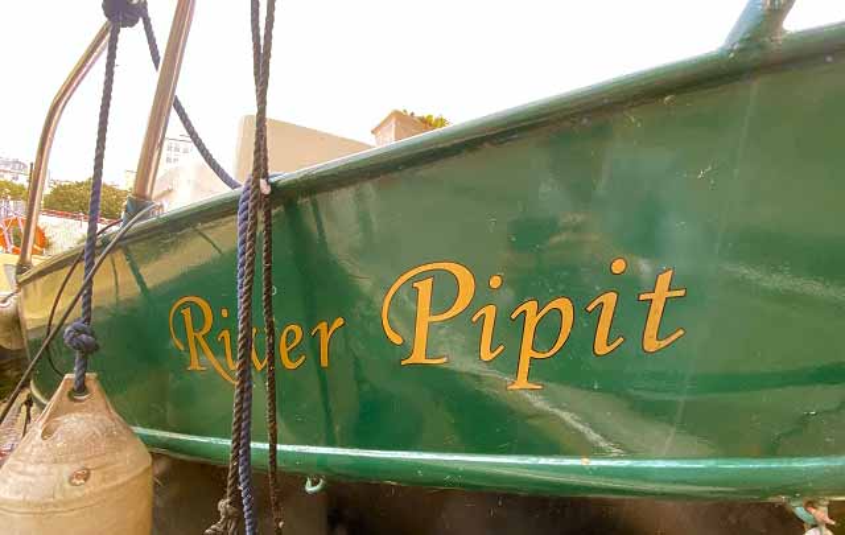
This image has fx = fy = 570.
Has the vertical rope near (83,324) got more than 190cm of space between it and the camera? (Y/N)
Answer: N
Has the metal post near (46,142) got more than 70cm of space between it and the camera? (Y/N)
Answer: Y
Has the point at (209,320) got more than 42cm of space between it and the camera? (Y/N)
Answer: Y
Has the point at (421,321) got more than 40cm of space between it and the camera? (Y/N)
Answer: Y
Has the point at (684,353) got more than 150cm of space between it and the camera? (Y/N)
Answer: N
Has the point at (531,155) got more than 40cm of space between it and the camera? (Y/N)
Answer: Y
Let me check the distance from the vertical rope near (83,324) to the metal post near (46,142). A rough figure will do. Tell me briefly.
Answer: The distance from the vertical rope near (83,324) to the metal post near (46,142) is 74cm.
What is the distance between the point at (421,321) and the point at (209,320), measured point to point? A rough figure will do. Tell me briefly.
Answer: From the point at (421,321) to the point at (209,320) it is 38cm.
